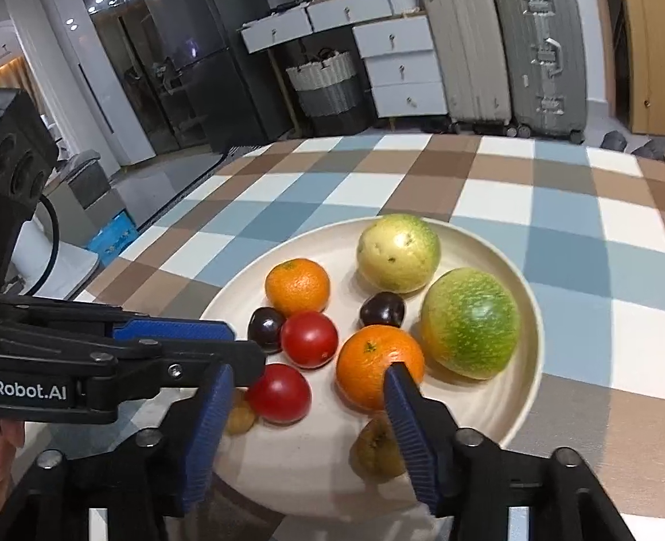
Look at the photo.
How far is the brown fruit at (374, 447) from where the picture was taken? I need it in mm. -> 134 millimetres
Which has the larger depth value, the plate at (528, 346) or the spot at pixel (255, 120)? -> The spot at pixel (255, 120)
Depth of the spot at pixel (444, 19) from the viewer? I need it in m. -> 1.142 metres
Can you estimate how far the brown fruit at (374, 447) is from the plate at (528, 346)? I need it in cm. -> 8.7 centimetres
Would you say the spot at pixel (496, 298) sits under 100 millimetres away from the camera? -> Nope
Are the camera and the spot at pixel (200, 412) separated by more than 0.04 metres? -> Yep
